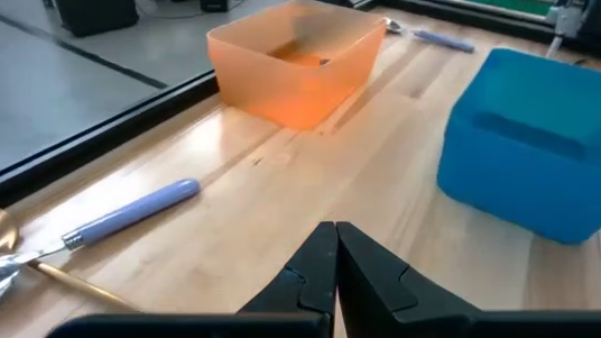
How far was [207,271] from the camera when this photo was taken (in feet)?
0.740

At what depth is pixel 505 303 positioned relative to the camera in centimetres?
21.9

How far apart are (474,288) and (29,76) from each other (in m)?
2.712

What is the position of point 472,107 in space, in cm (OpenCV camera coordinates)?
(17.8, -6.4, 37.3)

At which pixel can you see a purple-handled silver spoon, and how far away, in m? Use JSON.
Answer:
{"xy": [127, 213], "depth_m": 0.246}

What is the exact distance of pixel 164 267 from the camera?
22.6cm

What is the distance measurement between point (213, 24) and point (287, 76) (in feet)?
10.395

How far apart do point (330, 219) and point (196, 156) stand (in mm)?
129

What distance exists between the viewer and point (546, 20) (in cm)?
65.0

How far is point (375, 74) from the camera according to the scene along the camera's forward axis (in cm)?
46.2

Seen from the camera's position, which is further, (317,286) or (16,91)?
(16,91)

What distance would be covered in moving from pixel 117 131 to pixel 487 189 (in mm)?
303

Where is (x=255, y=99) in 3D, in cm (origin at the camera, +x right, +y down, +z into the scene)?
(-4.4, -6.7, 35.5)

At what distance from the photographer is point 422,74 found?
0.471m

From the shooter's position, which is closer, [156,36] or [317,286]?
[317,286]

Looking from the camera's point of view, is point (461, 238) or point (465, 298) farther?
point (461, 238)

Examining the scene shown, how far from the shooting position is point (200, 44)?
2.813m

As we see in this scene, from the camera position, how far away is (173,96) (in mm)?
352
